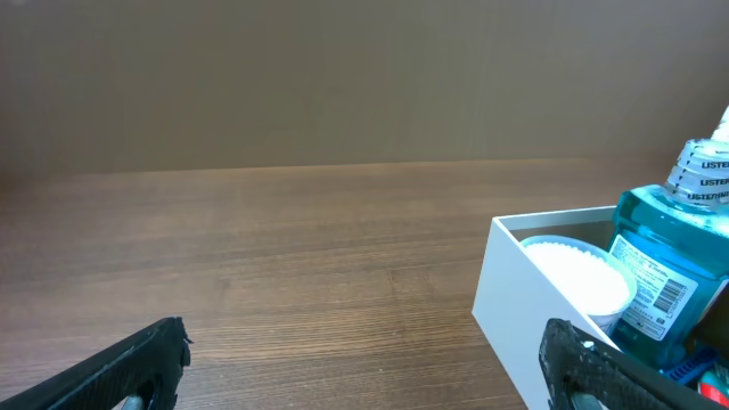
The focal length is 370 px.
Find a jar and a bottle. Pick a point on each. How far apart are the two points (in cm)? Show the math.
Jar: at (575, 273), depth ≈ 26.1 cm
Bottle: at (672, 273), depth ≈ 23.9 cm
Offset in the image plane ≈ 5.2 cm
Depth offset = 26.1 - 23.9 = 2.2 cm
Distance = √(offset in the image plane² + depth offset²) = √(5.2² + 2.2²) = 5.6 cm
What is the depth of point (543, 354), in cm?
9.5
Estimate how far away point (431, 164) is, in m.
0.620
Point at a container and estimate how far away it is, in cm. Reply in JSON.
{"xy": [514, 297], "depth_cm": 26.1}
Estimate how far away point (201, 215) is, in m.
0.474
